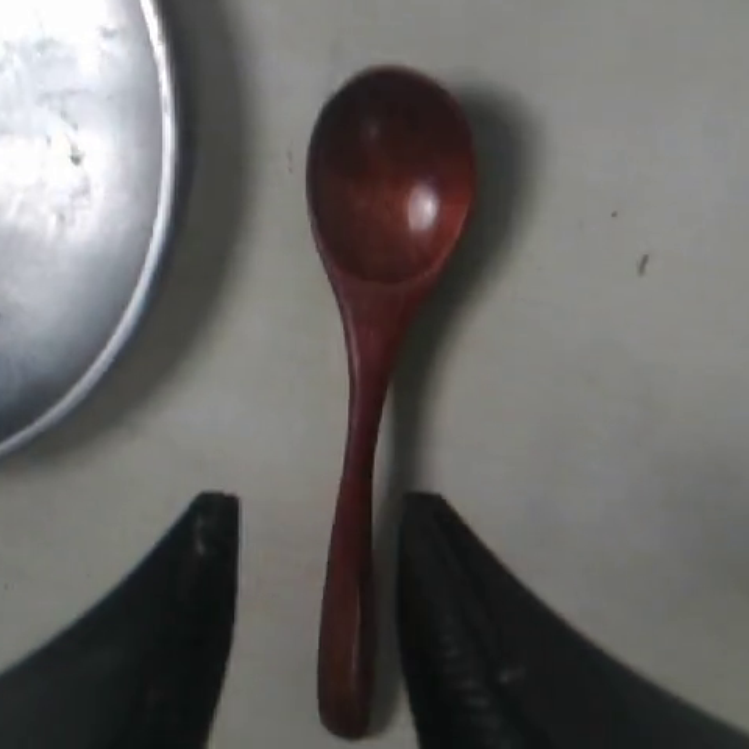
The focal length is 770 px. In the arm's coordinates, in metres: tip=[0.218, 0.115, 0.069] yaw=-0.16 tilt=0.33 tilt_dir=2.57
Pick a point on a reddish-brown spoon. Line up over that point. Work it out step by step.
Reddish-brown spoon: pixel (392, 175)
Spot straight below the gripper: (411, 402)
Offset right in the image ≈ -0.005 m
Offset up in the image ≈ 0.056 m
Image right, in the arm's axes = (cos(yaw), sin(yaw)) = (cos(-0.16), sin(-0.16)) = (0.987, -0.159)
Image up, in the arm's axes = (-sin(yaw), cos(yaw)) = (0.159, 0.987)
Move = offset right × image right + offset up × image up = -0.005 × (0.987, -0.159) + 0.056 × (0.159, 0.987) = (0.004, 0.056) m
Goal = tip + move = (0.218, 0.115) + (0.004, 0.056) = (0.222, 0.171) m
Length of the move = √(0.004² + 0.056²) = 0.056 m
Lined up before the move (within 0.02 m)? 0.056 ≥ 0.02, so no
